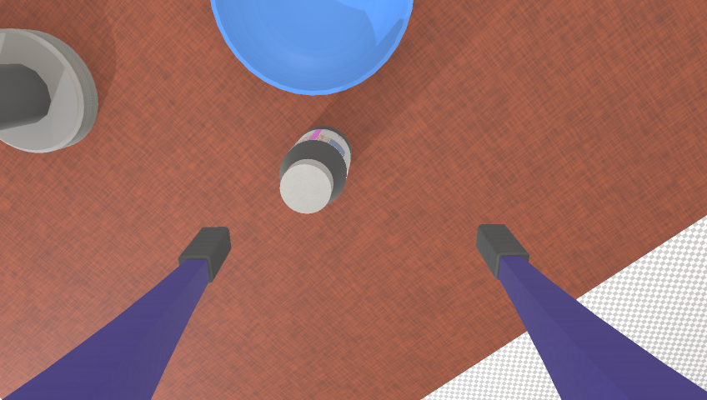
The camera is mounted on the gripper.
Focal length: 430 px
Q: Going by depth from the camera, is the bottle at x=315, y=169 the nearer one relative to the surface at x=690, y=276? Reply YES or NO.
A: YES
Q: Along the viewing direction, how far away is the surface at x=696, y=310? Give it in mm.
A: 1364mm
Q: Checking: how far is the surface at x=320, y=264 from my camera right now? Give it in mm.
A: 369mm
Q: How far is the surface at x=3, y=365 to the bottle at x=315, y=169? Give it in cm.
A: 41.4cm
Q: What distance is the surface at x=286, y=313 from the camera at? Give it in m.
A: 0.387m
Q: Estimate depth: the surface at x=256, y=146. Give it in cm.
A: 33.8cm
